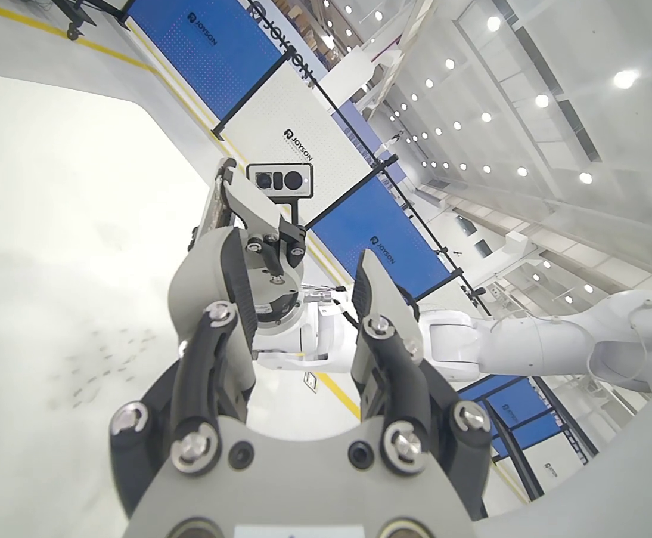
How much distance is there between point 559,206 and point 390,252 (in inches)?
188.63

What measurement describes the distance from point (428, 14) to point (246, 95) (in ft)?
14.550

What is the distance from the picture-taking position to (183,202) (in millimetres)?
512

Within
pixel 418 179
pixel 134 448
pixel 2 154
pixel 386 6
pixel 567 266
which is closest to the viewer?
pixel 134 448

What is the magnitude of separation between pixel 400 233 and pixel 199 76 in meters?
2.530

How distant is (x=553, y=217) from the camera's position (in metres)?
5.644

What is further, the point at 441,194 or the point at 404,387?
the point at 441,194

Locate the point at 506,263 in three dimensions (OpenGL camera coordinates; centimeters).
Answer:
(359.7, 11.3, -581.8)

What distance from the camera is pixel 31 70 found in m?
1.208

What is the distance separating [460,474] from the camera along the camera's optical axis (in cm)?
6.5

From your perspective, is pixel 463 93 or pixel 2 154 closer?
pixel 2 154

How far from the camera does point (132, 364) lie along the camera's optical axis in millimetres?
275

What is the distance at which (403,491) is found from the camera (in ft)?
0.185

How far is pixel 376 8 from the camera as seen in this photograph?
5149 millimetres

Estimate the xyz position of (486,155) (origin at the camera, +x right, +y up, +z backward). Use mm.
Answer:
(3574, 2531, -6377)

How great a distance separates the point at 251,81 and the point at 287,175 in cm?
289.8

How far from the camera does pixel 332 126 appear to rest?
8.703 ft

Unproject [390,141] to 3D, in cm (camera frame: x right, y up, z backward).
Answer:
(148.9, 293.9, -651.7)

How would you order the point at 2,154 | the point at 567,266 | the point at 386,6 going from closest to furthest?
the point at 2,154
the point at 386,6
the point at 567,266

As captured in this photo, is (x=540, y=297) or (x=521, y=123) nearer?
(x=521, y=123)

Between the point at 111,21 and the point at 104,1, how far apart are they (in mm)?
160

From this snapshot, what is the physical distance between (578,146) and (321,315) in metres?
6.298

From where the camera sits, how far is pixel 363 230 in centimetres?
305.3
